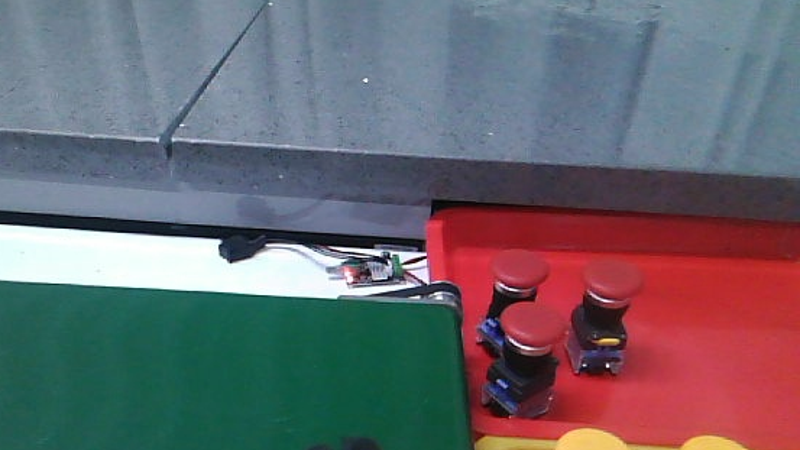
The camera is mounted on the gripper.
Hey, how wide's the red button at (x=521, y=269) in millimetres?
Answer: Best guess: 36 mm.
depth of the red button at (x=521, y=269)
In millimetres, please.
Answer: Its depth is about 463 mm.
